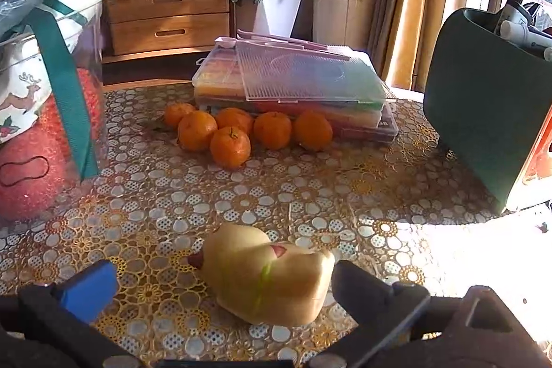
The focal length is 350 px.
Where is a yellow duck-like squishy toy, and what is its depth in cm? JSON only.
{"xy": [265, 282], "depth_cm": 16.2}
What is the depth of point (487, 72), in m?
0.21
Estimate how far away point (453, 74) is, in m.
0.25
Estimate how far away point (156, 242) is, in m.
0.24
